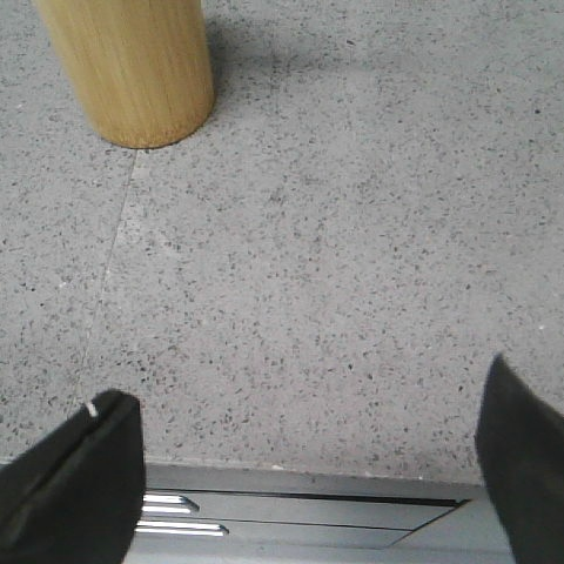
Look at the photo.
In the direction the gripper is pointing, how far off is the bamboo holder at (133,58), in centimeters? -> about 20.3 cm
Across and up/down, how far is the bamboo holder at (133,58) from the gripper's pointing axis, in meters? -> 0.084 m to the left, 0.067 m up
